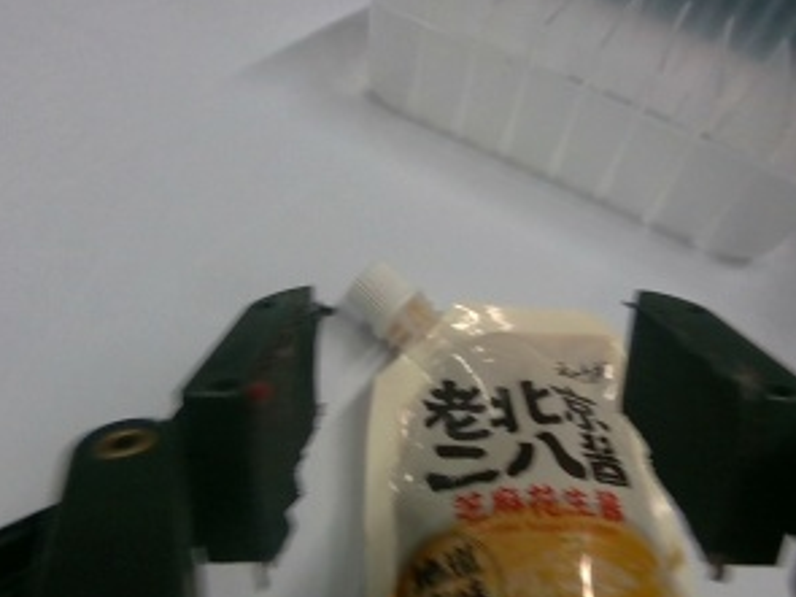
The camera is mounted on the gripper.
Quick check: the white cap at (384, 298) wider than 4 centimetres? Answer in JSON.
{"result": false}
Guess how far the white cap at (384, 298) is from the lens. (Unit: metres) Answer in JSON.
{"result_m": 0.180}
